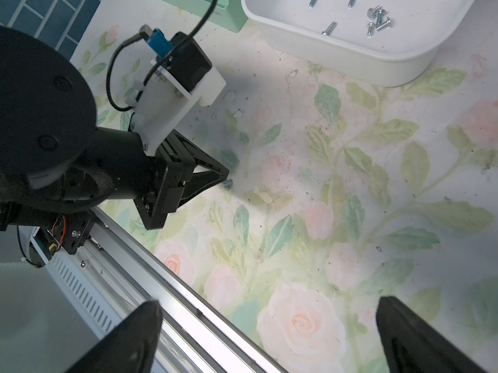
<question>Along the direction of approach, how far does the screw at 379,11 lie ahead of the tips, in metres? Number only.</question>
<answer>0.281</answer>
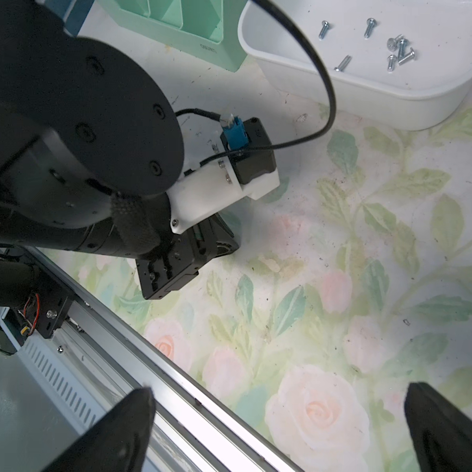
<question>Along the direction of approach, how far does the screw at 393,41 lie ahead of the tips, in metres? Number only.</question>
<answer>0.285</answer>
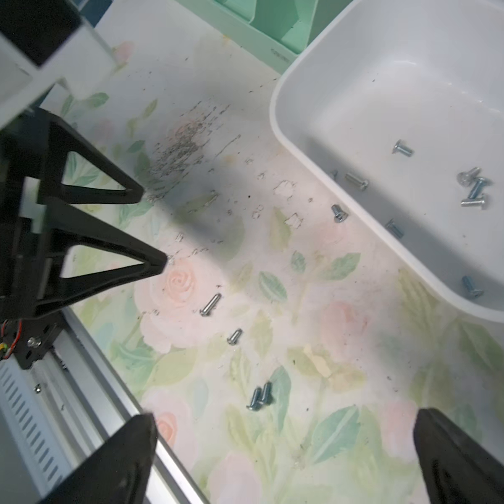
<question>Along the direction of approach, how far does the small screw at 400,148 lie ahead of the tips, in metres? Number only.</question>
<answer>0.211</answer>
